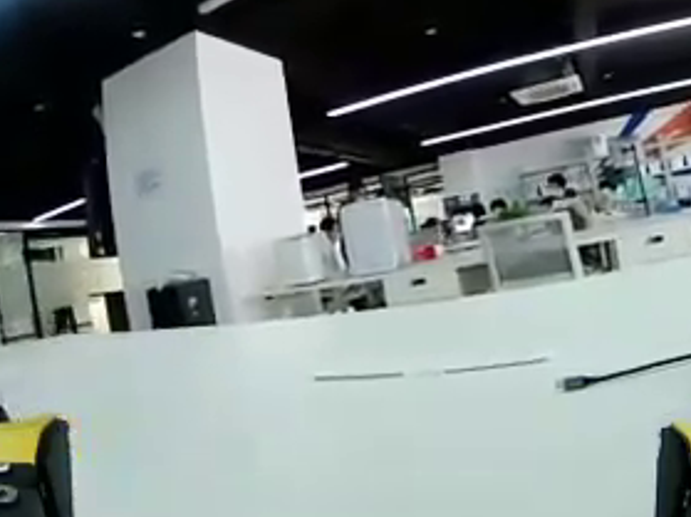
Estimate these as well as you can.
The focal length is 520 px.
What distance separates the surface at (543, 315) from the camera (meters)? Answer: 0.785 m
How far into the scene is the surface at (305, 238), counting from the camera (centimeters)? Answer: 315.5 cm
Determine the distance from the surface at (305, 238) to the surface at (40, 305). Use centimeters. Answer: 439.8 cm
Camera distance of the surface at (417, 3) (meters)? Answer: 3.818 m
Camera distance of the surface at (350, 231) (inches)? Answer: 116.5 in
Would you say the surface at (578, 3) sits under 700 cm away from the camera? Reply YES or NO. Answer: YES
